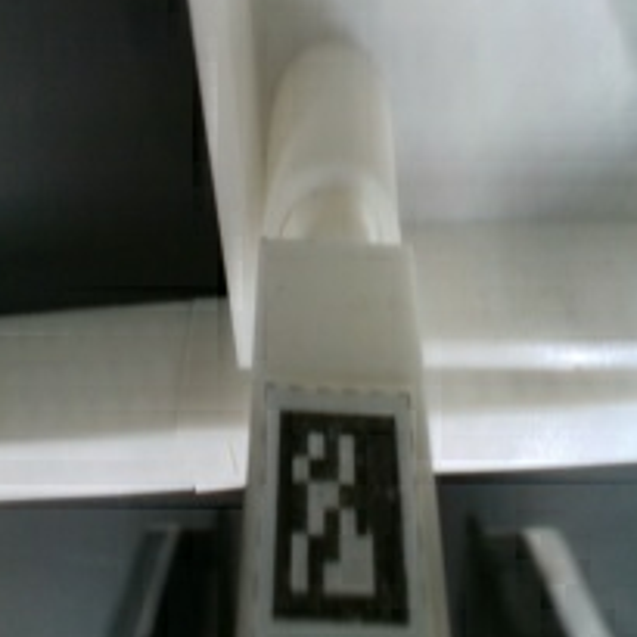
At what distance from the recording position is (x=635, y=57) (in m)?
0.127

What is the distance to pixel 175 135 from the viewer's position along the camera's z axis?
0.459 ft

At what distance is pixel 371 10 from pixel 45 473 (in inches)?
5.09

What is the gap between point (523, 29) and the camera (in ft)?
0.406

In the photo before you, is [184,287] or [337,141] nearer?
[337,141]

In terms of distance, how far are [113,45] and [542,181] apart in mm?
122

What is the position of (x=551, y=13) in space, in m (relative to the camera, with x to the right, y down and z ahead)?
(0.058, -0.043, 0.122)

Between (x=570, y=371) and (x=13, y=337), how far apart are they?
0.591 feet

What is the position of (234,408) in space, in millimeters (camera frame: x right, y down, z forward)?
(-26, 16, 152)

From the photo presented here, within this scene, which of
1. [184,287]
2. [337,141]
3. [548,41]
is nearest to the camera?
[337,141]

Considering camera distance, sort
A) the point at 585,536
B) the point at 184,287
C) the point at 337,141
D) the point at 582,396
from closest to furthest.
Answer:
the point at 337,141 → the point at 582,396 → the point at 184,287 → the point at 585,536

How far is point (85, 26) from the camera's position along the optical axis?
12.6cm

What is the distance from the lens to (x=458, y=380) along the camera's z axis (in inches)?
5.84

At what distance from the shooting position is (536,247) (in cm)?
15.5

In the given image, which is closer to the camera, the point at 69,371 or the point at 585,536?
the point at 69,371

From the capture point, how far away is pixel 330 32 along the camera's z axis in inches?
4.57

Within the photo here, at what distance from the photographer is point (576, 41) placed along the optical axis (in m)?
0.125

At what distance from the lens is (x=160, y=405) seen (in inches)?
6.09

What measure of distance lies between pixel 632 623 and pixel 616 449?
192 millimetres

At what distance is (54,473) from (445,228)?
0.436 ft

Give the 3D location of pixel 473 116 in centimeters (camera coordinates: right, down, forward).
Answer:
(4.3, -3.2, 13.6)

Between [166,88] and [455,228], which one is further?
[455,228]

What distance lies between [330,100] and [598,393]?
3.98 inches
